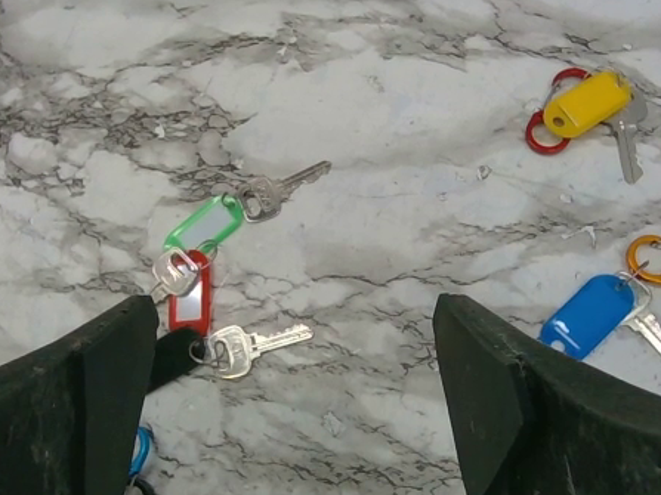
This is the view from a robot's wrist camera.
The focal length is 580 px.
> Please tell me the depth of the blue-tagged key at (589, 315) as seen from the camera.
About 263mm.
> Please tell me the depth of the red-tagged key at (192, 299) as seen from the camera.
About 298mm.
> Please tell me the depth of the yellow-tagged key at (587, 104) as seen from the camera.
About 287mm.
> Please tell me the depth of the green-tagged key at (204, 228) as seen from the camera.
About 312mm.
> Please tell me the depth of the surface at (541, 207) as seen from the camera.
About 286mm.
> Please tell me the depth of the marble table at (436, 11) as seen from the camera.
About 332mm.
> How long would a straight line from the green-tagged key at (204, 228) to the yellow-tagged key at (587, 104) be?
They're about 206mm apart.
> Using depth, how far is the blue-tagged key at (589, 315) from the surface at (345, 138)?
The distance is about 150mm.
